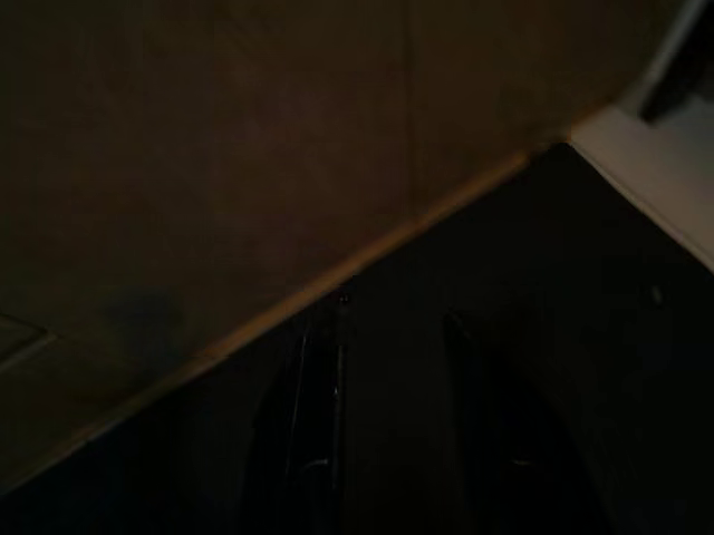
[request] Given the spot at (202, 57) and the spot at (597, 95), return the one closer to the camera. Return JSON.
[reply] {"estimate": "spot at (202, 57)"}
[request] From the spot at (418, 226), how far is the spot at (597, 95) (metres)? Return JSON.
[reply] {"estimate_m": 0.427}
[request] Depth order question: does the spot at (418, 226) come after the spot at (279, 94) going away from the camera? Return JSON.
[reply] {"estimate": true}
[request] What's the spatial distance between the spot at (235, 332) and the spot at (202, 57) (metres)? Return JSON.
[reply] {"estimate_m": 0.507}
